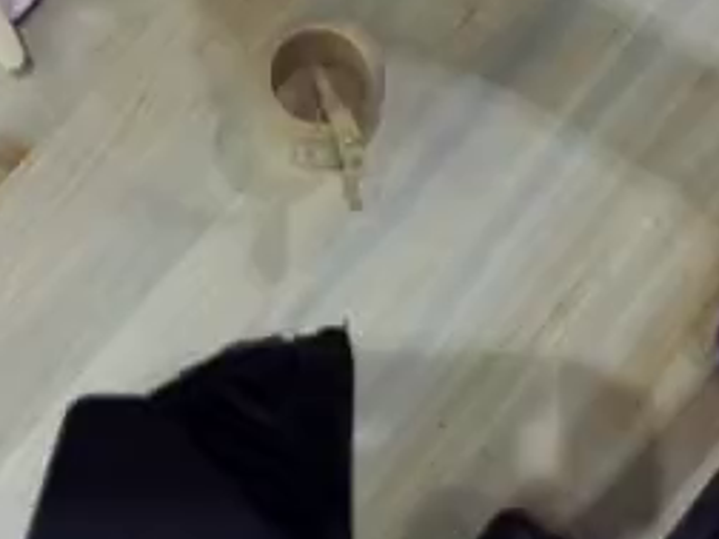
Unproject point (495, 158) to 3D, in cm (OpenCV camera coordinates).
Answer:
(6.8, -5.6, 52.1)

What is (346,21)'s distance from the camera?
1.726ft

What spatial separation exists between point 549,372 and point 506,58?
160 mm

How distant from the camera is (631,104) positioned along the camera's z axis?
529 millimetres

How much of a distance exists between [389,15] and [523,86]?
0.252ft

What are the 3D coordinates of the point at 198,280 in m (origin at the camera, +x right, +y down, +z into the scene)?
(-0.078, 0.006, 0.503)

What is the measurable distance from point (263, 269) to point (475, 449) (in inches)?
5.27

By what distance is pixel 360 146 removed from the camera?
1.636 ft

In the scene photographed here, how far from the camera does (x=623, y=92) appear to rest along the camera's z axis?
20.85 inches

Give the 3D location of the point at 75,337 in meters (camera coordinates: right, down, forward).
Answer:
(-0.135, 0.033, 0.495)

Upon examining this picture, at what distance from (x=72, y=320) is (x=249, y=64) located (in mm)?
153

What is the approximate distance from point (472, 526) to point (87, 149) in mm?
261

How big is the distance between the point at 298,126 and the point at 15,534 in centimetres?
23.0

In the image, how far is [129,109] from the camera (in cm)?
51.3

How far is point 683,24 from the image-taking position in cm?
53.7

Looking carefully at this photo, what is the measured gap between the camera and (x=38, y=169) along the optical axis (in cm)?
50.6

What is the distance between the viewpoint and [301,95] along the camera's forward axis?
0.49m

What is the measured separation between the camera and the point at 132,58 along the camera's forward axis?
51.7 cm
